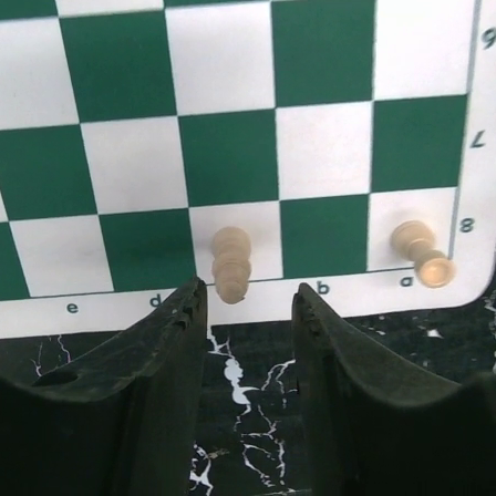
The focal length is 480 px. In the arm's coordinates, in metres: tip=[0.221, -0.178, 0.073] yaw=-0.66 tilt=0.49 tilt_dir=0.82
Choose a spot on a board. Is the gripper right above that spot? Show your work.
Board: pixel (62, 114)
Where the gripper would land: (243, 228)
Error right in the picture ≈ -0.067 m
Error up in the picture ≈ 0.047 m
Picture right, in the arm's axes = (cos(yaw), sin(yaw)) = (cos(-0.66), sin(-0.66)) = (0.790, -0.613)
Picture up, in the arm's axes = (-sin(yaw), cos(yaw)) = (0.613, 0.790)
Move = error right × picture right + error up × picture up = -0.067 × (0.790, -0.613) + 0.047 × (0.613, 0.790) = (-0.024, 0.078) m
New position = tip + move = (0.221, -0.178) + (-0.024, 0.078) = (0.197, -0.100) m
Length of the move = √((-0.024)² + 0.078²) = 0.082 m
Lined up (within 0.02 m)? 0.082 ≥ 0.02, so no
